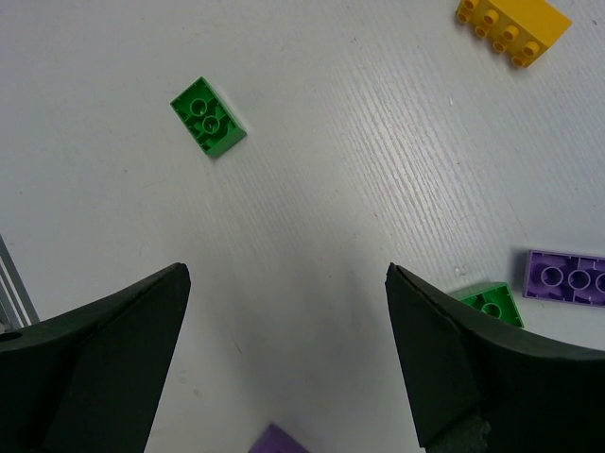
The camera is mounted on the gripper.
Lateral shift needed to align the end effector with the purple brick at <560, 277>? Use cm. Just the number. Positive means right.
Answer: +17.0
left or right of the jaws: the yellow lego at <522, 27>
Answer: right
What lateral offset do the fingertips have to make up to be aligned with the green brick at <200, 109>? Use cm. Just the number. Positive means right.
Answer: -7.1
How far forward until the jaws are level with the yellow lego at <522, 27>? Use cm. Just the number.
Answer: 15.7
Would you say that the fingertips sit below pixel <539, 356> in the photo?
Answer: no
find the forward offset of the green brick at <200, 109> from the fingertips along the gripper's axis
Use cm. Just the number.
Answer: 16.4
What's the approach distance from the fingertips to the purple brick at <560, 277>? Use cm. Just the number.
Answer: 4.4
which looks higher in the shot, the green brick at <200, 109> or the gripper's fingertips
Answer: the green brick at <200, 109>
